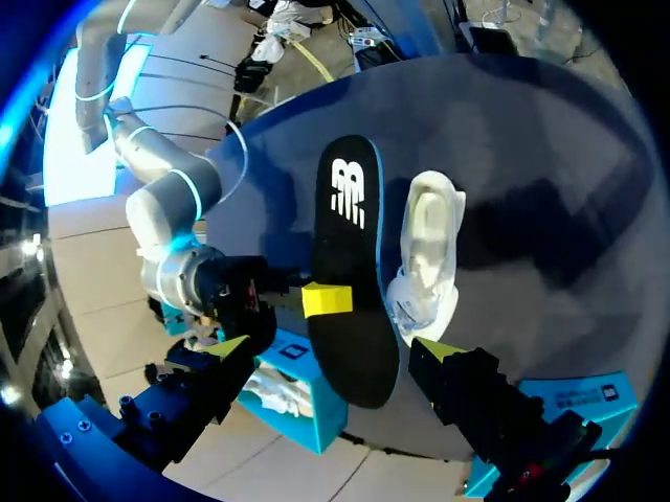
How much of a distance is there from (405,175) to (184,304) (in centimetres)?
40.4

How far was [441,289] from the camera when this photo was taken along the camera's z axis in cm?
26.6

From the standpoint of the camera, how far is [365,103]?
377 millimetres

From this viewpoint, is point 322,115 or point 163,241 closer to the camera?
point 163,241

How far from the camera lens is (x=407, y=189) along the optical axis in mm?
366

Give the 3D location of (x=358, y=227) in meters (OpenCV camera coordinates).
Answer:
(0.020, -0.022, 0.169)

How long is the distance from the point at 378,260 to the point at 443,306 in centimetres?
20.2

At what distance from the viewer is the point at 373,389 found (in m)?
0.184

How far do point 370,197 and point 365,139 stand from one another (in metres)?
0.049

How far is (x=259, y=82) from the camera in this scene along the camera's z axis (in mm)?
1566

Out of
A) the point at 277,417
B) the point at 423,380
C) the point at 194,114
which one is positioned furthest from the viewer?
the point at 194,114

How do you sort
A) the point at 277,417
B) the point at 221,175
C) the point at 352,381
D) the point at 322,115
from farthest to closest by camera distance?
the point at 221,175
the point at 277,417
the point at 322,115
the point at 352,381

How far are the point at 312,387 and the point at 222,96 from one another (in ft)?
8.079

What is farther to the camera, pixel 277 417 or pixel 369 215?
pixel 277 417

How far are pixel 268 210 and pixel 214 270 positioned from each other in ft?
1.241

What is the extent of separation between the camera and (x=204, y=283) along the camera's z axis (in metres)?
0.221

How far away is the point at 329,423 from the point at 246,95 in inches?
78.61

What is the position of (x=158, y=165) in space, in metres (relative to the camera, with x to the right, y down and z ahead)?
(-0.303, -0.157, 0.271)

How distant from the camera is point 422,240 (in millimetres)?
296

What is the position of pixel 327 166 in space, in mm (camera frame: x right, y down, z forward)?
(-5, -77, 180)

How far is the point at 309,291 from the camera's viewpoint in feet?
0.573

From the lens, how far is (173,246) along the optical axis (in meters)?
0.268

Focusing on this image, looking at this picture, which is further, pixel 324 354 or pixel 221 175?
pixel 221 175
